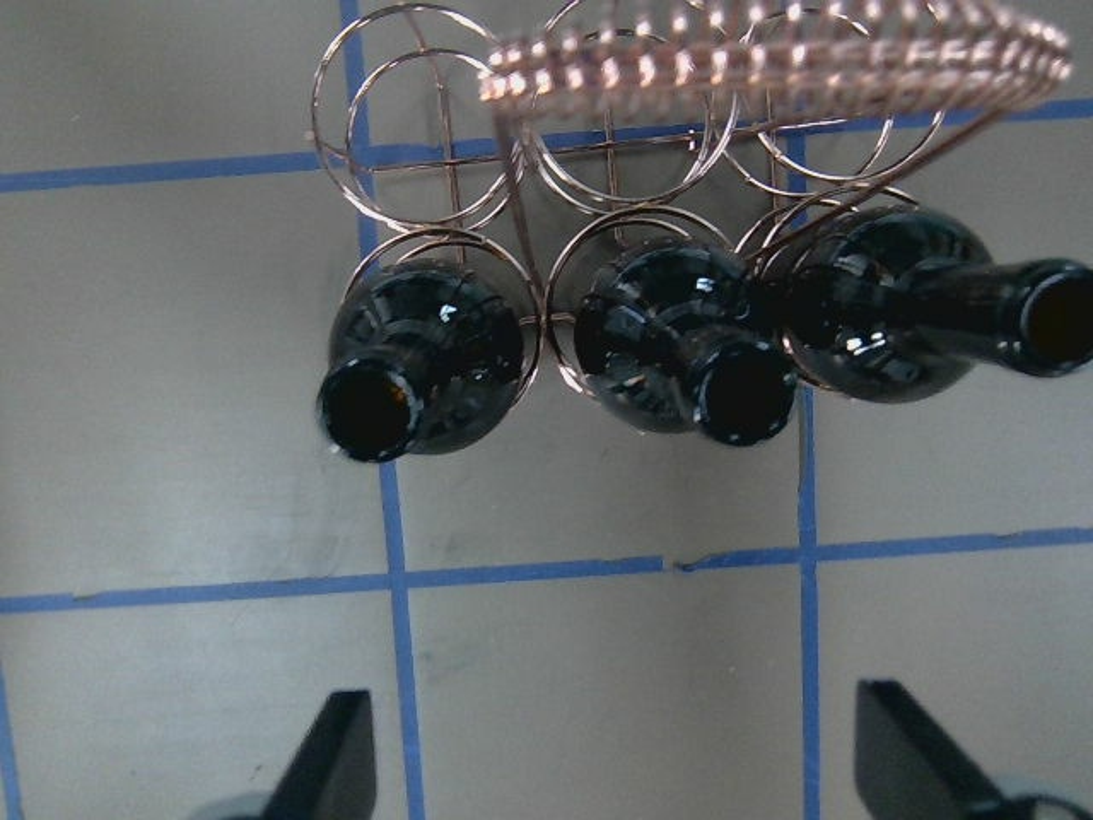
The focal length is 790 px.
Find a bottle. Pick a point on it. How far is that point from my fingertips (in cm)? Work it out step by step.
Where the fingertips would meet: pixel (610, 701), depth ≈ 16.0 cm
Bottle: pixel (890, 298), depth ≈ 26.1 cm
Ahead = object depth − fingertip depth = 26.1 − 16.0 = 10.1 cm
Right of the fingertips ≈ 10.0 cm
Down from the fingertips ≈ -9.5 cm
Distance = √(ahead² + right² + down²) = √(10.1² + 10.0² + (-9.5)²) = 17.1 cm
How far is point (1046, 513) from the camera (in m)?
0.454
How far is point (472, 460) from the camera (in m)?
0.450
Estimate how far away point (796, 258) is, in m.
0.314
